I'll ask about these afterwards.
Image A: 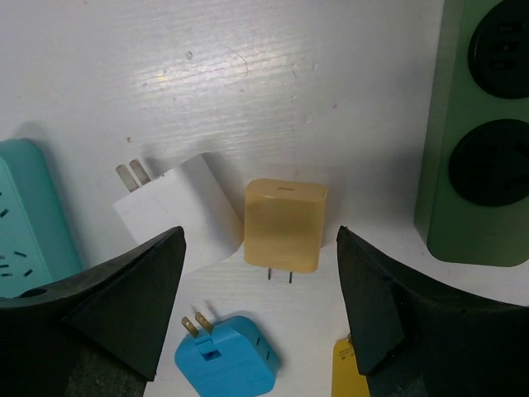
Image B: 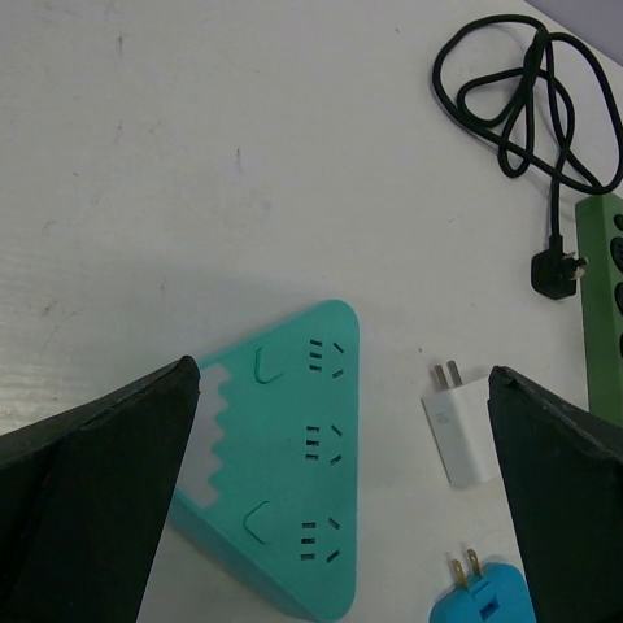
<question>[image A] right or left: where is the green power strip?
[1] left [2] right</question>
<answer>[2]</answer>
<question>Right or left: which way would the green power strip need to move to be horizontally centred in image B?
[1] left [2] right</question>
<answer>[1]</answer>
